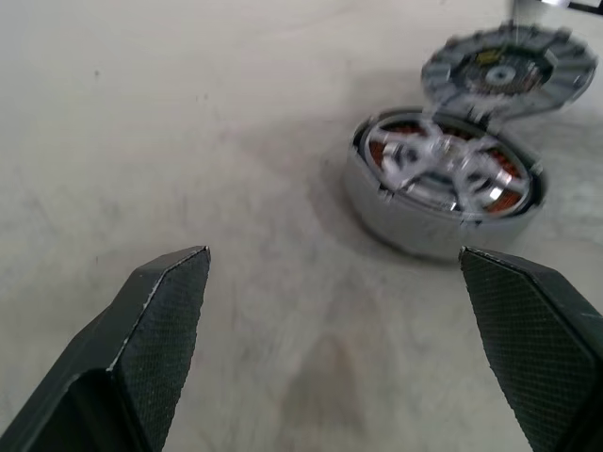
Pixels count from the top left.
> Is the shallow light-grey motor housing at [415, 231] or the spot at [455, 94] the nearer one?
shallow light-grey motor housing at [415, 231]
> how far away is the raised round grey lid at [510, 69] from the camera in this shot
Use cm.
21.7
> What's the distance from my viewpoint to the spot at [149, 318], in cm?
6.5
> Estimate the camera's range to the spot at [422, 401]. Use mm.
124
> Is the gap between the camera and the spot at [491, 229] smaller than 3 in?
no
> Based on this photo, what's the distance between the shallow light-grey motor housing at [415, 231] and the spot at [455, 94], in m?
0.107
